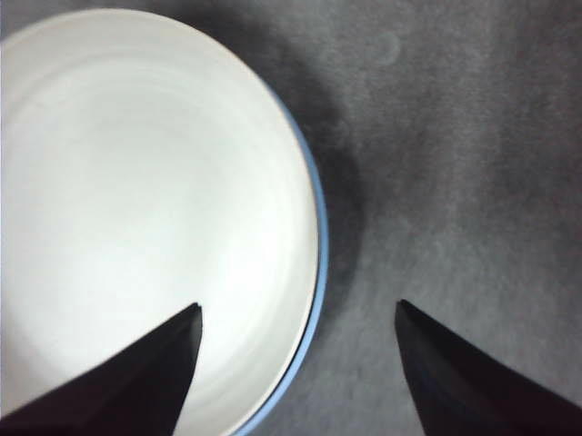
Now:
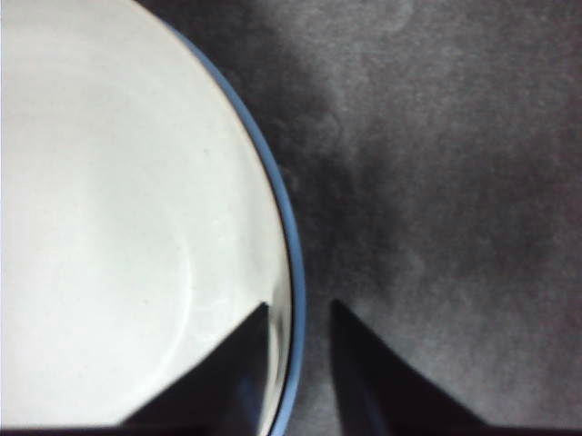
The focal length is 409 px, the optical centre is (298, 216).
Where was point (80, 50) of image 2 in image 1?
[164, 75]
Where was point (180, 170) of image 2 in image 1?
[235, 159]
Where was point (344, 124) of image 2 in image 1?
[353, 127]
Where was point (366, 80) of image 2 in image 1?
[368, 97]
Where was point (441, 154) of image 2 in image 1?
[421, 147]
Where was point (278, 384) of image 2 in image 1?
[307, 307]
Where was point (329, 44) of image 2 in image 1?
[342, 73]
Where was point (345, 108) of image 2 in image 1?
[353, 116]
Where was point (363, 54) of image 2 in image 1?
[366, 80]
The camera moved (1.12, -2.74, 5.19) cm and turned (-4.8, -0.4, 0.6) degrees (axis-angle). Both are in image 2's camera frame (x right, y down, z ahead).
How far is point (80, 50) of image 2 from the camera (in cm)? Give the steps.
Match in image 1: (164, 75)
Lens distortion: small
Without the rotation = (164, 75) rotated by (4.8, 0.4, -0.6) degrees = (161, 37)
Parallax in x = 161 - 80 = 81 px
Pixels from centre = 161 - 298 = -137 px
Depth = (focal length · move right - pixels from centre · move ahead) / parallax = (409 · 1.12 - (-137) · 5.19) / 81 = (458.08 - (-711.03)) / 81 = 1169.11 / 81 = 14.4 cm
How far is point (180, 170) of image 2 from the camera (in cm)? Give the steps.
Match in image 1: (235, 159)
Lens distortion: small
Without the rotation = (235, 159) rotated by (4.8, 0.4, -0.6) degrees = (236, 124)
Parallax in x = 236 - 180 = 56 px
Pixels from centre = 236 - 298 = -62 px
Depth = (focal length · move right - pixels from centre · move ahead) / parallax = (409 · 1.12 - (-62) · 5.19) / 56 = (458.08 - (-321.78)) / 56 = 779.86 / 56 = 13.9 cm
